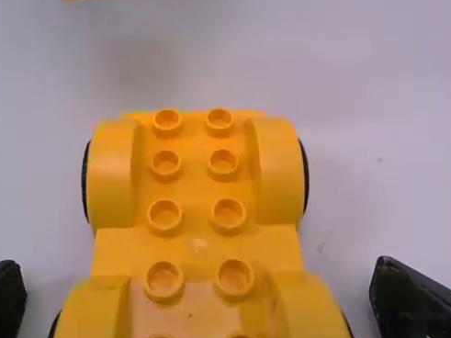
Input: Left or right: where is the black wheel at (x=84, y=189) relative to the jaws? Answer in a sentence.
Output: With the gripper as reference, the black wheel at (x=84, y=189) sits to the left.
Input: Give the along-axis distance from the fingertip plane to the black wheel at (x=84, y=189). Answer in a sentence.
Output: The black wheel at (x=84, y=189) lies ahead of the gripper tips, along the gripper axis, by 1.3 cm.
